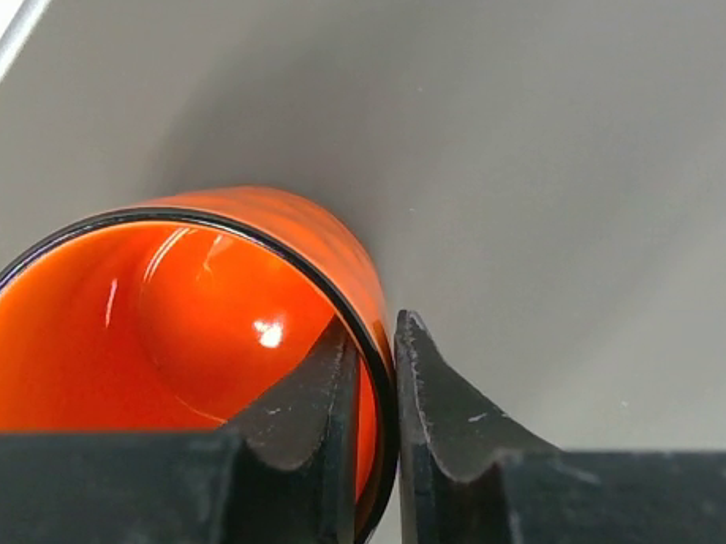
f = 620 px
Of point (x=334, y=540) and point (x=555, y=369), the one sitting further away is point (x=555, y=369).
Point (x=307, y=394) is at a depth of 9 centimetres.
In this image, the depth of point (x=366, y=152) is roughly 19 centimetres.
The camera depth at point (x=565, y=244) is 19 centimetres.
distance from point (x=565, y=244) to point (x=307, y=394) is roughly 13 centimetres
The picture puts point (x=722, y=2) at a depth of 17 centimetres.
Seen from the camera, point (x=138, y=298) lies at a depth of 18 centimetres.
